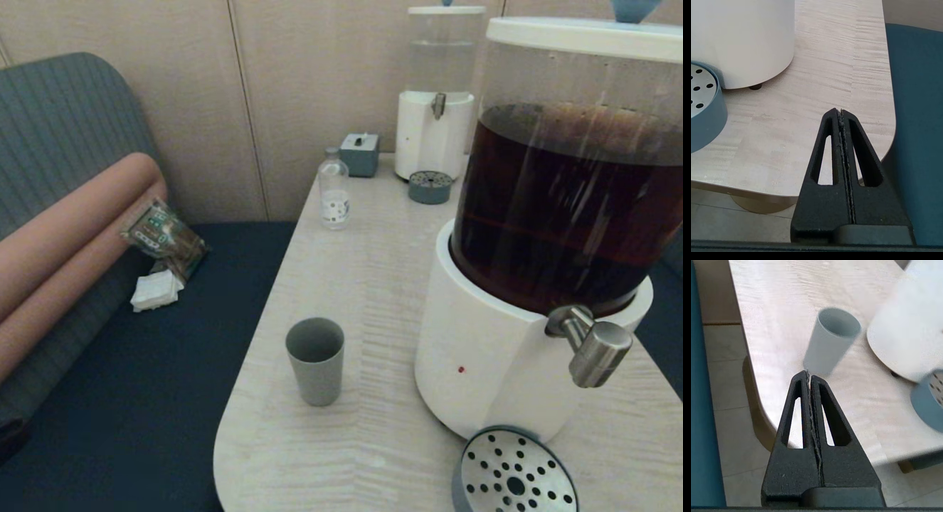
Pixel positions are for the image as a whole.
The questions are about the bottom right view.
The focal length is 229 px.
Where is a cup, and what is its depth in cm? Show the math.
Location: (829, 342)
Endpoints: (811, 335), (847, 349)
Size in the image = sqrt((847 - 811)^2 + (349 - 335)^2) = 39 px
Actual size: about 6.5 cm
Depth = focal length * actual size / size in the image = 229 * 6.5 / 39 = 38.2 cm
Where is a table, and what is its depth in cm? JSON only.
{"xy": [778, 305], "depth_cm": 55.4}
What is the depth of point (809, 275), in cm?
66.9
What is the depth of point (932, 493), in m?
1.229
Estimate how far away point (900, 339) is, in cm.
44.0
